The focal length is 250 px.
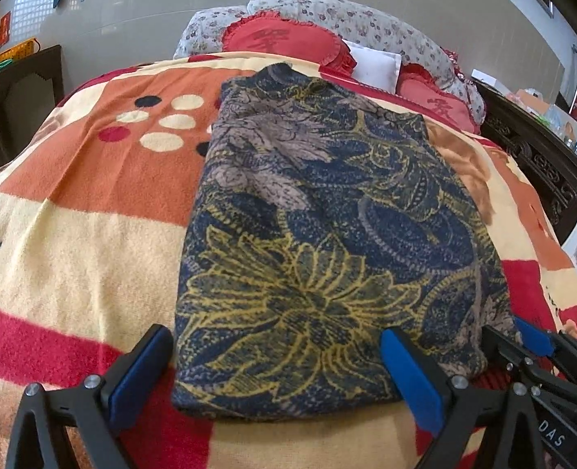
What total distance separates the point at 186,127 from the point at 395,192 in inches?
7.31

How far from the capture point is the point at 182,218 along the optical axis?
14.0 cm

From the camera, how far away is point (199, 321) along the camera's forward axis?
7.8 cm

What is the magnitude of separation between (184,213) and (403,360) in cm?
13.9

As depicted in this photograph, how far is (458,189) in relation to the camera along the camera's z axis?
0.157 metres

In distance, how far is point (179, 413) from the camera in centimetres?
7.2

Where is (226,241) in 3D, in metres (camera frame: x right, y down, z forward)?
(-0.026, 0.003, 0.105)

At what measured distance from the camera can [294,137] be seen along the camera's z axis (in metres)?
0.183

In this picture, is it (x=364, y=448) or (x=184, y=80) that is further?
(x=184, y=80)

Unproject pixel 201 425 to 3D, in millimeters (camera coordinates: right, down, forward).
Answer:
(-33, 73, 71)

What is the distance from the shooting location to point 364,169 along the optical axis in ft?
0.528

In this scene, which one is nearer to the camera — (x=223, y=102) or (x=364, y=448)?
(x=364, y=448)

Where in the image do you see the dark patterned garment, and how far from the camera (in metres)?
(326, 238), 0.121 metres

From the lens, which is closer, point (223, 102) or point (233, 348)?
point (233, 348)

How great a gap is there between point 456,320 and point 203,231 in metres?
0.134

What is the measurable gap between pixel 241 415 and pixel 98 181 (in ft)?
0.565

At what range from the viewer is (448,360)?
0.304ft

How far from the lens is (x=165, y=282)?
0.110 m
